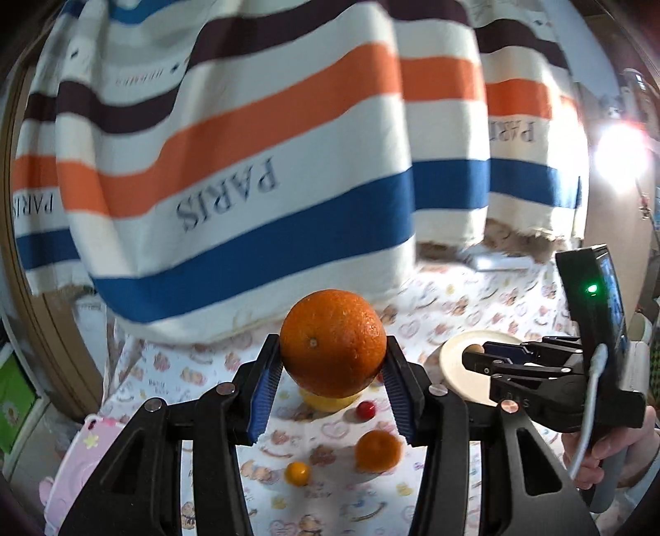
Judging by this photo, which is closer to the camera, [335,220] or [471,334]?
[335,220]

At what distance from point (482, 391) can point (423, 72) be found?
1.427 feet

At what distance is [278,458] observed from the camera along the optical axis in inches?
9.22

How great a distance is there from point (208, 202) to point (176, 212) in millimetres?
39

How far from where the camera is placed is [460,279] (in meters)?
0.36

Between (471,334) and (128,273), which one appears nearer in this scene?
(128,273)

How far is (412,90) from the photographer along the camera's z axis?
233 mm

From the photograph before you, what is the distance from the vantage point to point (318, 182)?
0.25 meters

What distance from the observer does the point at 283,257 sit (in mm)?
273

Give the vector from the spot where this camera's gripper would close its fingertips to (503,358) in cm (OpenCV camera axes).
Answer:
(14.4, 3.3, 3.3)

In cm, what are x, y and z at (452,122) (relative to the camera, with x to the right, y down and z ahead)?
(14.8, -18.2, 23.6)

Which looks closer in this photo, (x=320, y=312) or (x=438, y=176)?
(x=320, y=312)

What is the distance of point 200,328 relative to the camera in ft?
0.90

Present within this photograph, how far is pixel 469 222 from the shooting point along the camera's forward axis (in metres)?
0.28

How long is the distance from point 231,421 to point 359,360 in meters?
0.05

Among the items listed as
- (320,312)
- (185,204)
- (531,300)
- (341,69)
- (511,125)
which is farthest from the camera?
(531,300)

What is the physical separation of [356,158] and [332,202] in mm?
52

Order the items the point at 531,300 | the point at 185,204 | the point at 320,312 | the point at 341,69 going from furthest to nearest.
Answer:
the point at 531,300, the point at 185,204, the point at 341,69, the point at 320,312

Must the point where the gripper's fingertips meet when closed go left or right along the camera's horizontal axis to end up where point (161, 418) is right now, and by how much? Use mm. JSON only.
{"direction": "left", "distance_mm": 50}

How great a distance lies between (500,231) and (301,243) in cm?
47.3

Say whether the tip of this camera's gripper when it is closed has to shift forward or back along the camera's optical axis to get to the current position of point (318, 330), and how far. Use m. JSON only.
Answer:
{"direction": "back", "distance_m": 0.033}

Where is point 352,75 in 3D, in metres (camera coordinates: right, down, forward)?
(0.023, -0.194, 0.188)

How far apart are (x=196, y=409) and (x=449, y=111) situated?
1.134ft

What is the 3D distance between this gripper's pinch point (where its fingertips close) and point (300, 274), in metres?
0.15

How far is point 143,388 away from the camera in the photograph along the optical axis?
12.69 inches

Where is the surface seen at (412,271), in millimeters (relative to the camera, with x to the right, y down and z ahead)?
(87, -4, 252)

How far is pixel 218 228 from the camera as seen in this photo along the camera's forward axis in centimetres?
26.7
